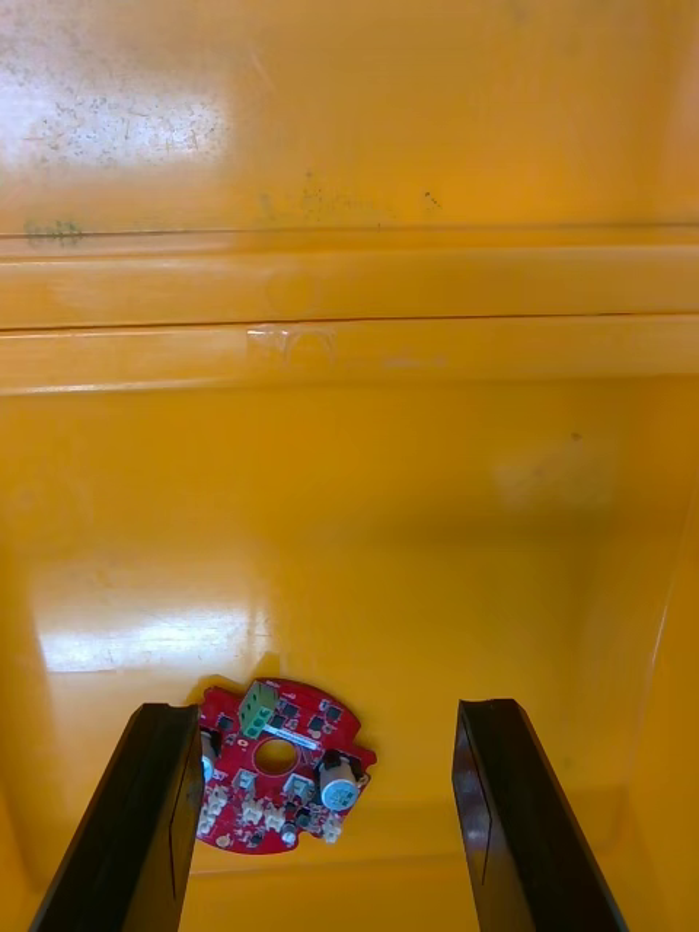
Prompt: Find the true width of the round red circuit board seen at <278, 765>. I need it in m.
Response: Around 0.071m.

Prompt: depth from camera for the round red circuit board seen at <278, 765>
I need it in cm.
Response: Around 25.8cm.

